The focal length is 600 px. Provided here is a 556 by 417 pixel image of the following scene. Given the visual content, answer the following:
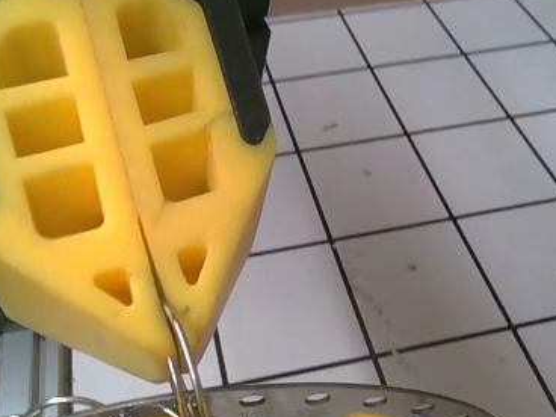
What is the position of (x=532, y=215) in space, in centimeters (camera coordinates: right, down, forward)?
(20.1, 0.6, 48.1)

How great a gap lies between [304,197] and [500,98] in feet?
0.75

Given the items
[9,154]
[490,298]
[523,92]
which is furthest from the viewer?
[523,92]

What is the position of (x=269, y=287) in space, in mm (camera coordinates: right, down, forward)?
(-6, 58, 432)

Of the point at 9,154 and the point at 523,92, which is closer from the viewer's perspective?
the point at 9,154

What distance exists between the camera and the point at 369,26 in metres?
0.65

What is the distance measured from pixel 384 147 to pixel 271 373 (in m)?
0.24

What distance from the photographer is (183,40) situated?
98 millimetres

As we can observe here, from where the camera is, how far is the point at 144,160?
90mm

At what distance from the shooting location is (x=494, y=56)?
61.9 cm

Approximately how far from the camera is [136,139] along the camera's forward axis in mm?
90

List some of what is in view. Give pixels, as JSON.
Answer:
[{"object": "curved perforated metal band", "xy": [402, 405]}]

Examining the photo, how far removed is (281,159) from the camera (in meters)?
0.52

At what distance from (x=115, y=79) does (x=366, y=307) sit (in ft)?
1.16

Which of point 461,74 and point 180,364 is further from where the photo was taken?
point 461,74

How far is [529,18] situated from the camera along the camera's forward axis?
665 mm

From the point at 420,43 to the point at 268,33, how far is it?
51.7 centimetres

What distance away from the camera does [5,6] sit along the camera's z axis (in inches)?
3.49
